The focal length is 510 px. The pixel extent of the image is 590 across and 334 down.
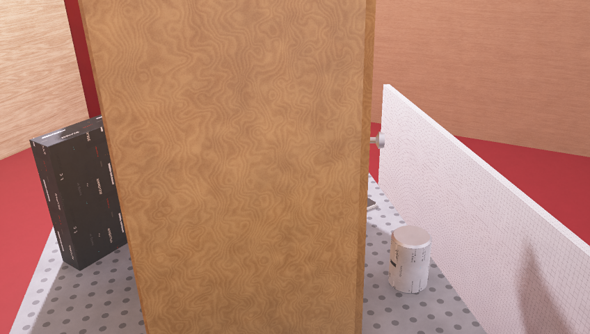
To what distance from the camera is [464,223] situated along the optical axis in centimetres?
125.0

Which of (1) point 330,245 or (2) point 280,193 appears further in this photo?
(1) point 330,245

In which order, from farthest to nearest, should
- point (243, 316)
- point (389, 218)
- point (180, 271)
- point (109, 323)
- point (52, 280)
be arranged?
point (389, 218) > point (52, 280) > point (109, 323) > point (243, 316) > point (180, 271)

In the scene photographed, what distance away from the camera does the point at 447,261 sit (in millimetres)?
1364

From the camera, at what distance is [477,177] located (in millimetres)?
1163

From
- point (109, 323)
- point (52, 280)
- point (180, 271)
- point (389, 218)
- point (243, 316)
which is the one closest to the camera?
point (180, 271)

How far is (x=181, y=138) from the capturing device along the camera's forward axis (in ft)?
1.90

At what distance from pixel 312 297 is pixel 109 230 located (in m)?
0.54

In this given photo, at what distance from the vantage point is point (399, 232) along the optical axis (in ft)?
3.15

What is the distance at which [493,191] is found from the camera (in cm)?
110.4

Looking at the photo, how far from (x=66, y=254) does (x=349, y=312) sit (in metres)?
0.62

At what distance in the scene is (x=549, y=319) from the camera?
37.93 inches

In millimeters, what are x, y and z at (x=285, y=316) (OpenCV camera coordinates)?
(-14, 219, 750)

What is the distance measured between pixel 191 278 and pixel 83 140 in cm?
47.0

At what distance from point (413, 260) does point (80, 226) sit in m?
0.66

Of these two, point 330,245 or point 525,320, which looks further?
point 525,320

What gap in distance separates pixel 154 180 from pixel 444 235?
0.97 m

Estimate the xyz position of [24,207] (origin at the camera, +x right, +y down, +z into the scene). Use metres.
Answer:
(-1.385, 0.209, 2.627)

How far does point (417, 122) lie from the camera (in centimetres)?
146.0

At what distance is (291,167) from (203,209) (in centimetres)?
12.2

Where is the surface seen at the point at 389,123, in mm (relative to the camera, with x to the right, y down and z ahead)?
(310, -142, 1674)

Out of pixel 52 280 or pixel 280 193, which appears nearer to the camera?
pixel 280 193

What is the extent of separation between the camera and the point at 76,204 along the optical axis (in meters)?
1.01
